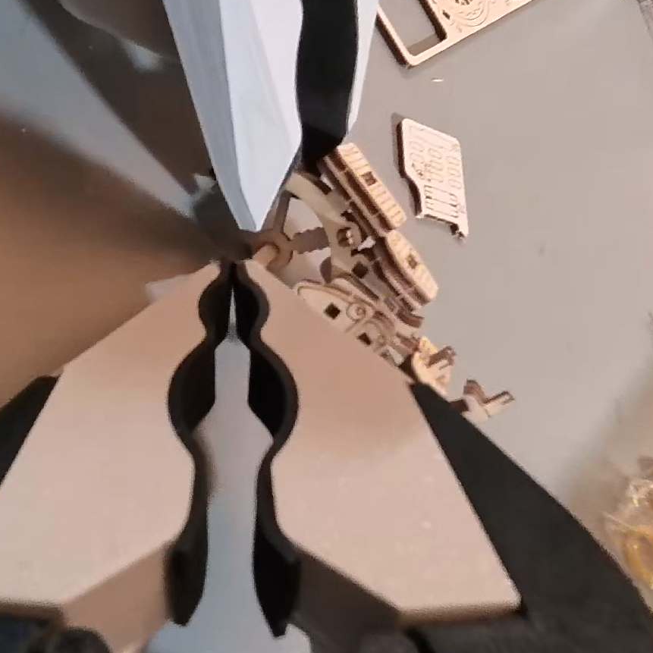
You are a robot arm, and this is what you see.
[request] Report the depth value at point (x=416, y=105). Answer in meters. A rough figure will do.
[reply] 0.23 m
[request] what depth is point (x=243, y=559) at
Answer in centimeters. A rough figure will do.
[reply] 14 cm
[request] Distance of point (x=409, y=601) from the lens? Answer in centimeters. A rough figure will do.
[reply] 7 cm
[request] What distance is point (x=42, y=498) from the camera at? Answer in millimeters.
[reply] 71 mm
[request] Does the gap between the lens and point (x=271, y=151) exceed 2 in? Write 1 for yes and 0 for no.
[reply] 1
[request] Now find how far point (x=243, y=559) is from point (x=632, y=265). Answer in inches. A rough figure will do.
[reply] 9 in
